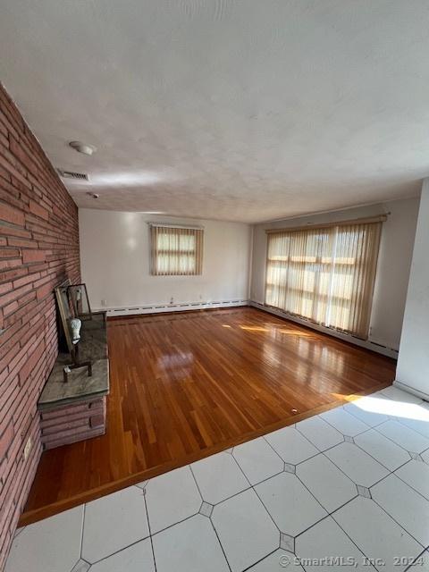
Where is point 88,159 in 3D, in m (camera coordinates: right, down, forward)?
(-1.20, -1.20, 2.21)

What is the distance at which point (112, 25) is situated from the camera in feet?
2.86

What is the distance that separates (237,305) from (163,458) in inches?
206

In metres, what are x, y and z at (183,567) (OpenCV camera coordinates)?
(-0.15, 1.38, 1.14)

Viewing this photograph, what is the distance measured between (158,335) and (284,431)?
2.84 metres

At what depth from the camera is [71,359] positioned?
230cm

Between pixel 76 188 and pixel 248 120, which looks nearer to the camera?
pixel 248 120

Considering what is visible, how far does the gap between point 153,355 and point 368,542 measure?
9.44 feet

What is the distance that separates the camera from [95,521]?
1325 millimetres

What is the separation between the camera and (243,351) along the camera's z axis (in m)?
3.72

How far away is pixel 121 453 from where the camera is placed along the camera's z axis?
5.85 ft

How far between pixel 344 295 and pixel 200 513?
12.8ft

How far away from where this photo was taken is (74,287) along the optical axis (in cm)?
323

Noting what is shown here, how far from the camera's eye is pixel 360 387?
9.16 ft

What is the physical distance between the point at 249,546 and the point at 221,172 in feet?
9.44

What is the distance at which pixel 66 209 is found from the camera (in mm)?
3316

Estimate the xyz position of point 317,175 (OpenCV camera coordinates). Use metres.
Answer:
(1.10, -1.18, 2.48)

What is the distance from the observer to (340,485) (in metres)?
1.58

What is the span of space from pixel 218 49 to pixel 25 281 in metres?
1.66

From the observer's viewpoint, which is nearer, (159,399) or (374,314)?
(159,399)

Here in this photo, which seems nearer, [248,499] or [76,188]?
[248,499]

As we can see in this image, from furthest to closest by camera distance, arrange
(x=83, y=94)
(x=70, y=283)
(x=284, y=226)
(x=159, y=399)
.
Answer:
1. (x=284, y=226)
2. (x=70, y=283)
3. (x=159, y=399)
4. (x=83, y=94)

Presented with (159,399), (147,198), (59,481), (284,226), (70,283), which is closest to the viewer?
(59,481)
